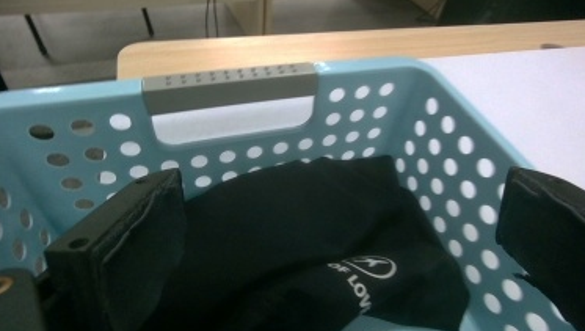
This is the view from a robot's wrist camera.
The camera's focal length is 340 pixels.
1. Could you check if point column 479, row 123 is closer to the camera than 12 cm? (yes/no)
no
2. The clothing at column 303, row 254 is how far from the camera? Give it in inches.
Seen from the camera, the clothing at column 303, row 254 lies at a depth of 7 in.
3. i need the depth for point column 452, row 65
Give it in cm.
The distance between the lens and point column 452, row 65 is 35 cm.
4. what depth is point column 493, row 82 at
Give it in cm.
Point column 493, row 82 lies at roughly 34 cm from the camera.
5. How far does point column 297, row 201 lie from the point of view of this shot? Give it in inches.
From where the picture was taken, point column 297, row 201 is about 7 in away.
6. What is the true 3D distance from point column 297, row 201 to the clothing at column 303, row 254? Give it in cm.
Measured point to point, point column 297, row 201 and the clothing at column 303, row 254 are 3 cm apart.
